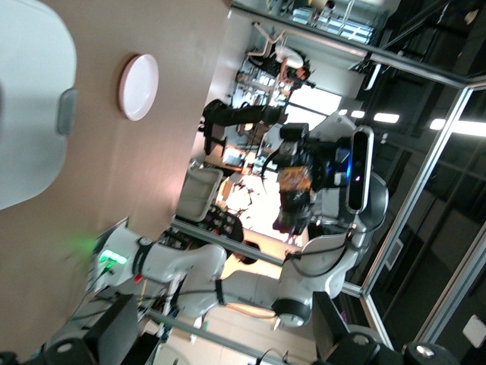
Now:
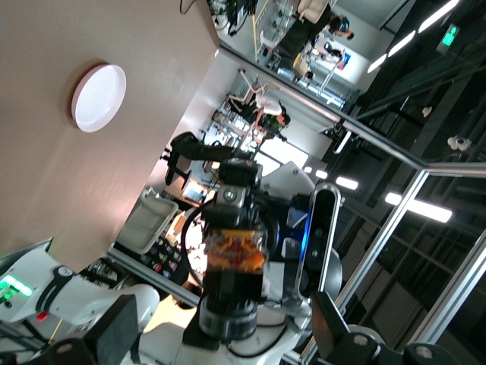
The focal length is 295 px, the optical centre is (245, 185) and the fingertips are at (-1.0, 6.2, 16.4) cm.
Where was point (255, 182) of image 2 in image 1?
[302, 137]
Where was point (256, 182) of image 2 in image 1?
[303, 136]
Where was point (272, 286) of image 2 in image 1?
[329, 205]
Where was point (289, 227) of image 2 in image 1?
[338, 162]
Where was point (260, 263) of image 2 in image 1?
[308, 187]
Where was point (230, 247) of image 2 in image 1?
[290, 177]
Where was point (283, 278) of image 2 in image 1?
[338, 201]
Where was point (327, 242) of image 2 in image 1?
[365, 169]
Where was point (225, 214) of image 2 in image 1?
[285, 159]
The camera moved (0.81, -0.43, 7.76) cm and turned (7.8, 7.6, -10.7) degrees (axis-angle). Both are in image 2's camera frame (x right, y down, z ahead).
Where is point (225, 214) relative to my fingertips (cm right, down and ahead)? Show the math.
Same point in image 1: (285, 159)
Lens distortion: small, but the parallax is too slight for a reliable depth
Estimated depth ≈ 20.2 cm
Right of the camera = (x − centre x) × depth / focal length = (225 − 245) × 20.2 / 295 = -1.4 cm
Down from the camera = (y − centre y) × depth / focal length = (214 − 185) × 20.2 / 295 = 2.0 cm
Offset = (right, down, depth) − fingertips = (-1.4, 2.0, 20.2) − (-1.0, 6.2, 16.4) = (-0.4, -4.2, 3.8) cm
Between the fingers? no
